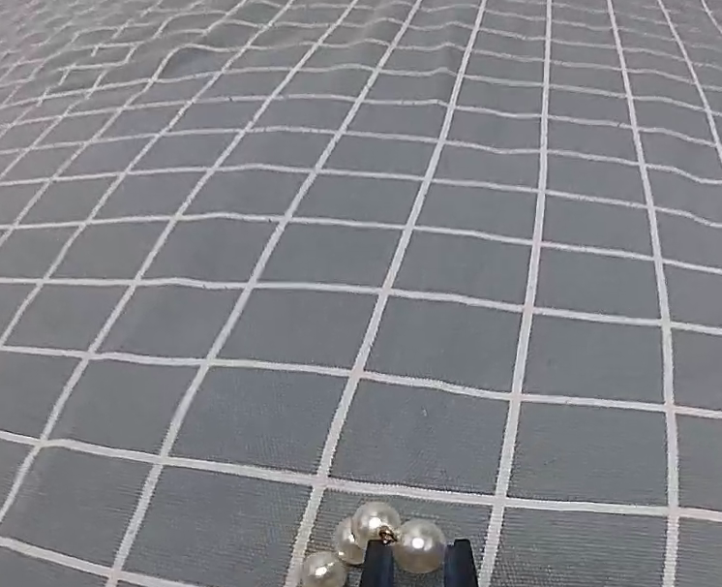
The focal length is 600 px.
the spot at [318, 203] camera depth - 9.8 inches
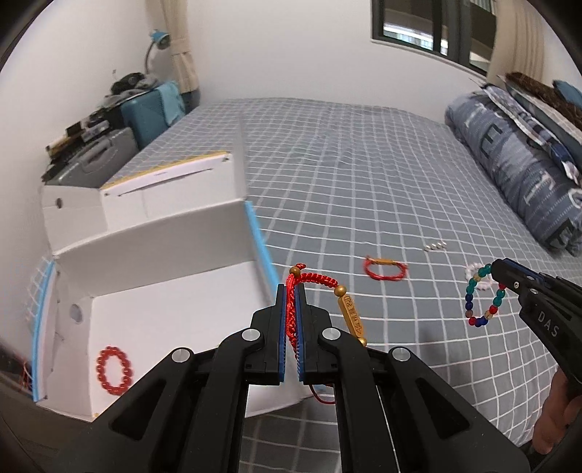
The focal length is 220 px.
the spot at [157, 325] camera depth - 10.6 inches
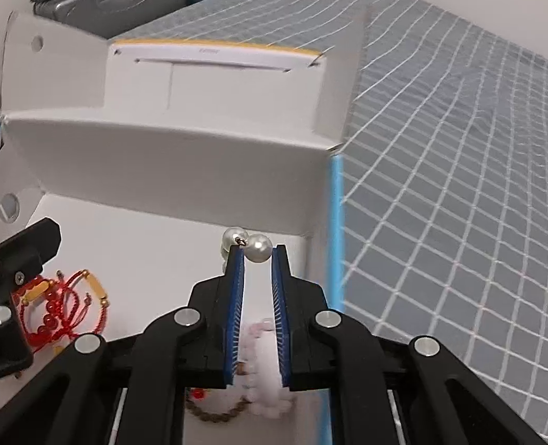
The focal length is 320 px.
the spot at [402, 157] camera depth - 16.7 inches
